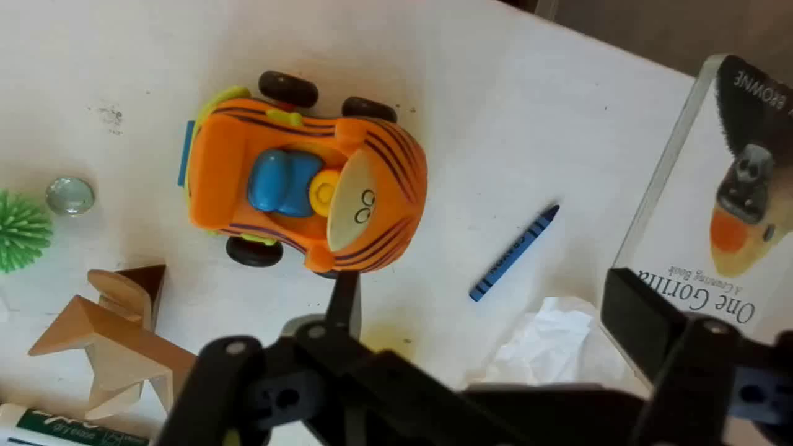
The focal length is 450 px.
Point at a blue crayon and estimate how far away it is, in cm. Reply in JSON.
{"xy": [514, 253], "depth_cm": 30.1}
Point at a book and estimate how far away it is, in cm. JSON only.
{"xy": [687, 204], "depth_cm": 33.3}
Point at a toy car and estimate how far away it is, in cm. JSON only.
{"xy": [397, 176], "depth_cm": 20.9}
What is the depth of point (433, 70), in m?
0.26
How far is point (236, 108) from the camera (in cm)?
19.3
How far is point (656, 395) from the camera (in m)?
0.08
